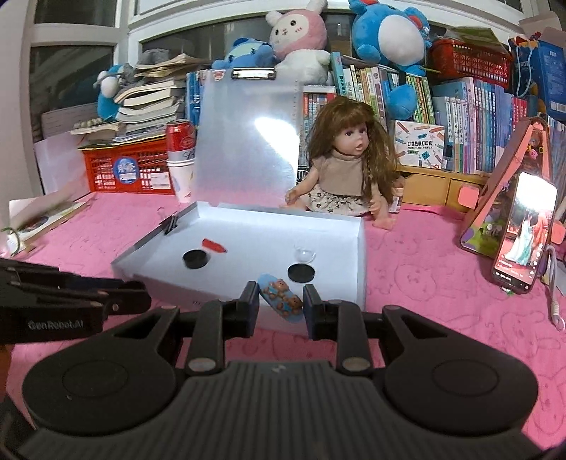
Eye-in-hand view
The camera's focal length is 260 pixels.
1. Who's closer to the camera, point (188, 233) or point (80, 299)?
point (80, 299)
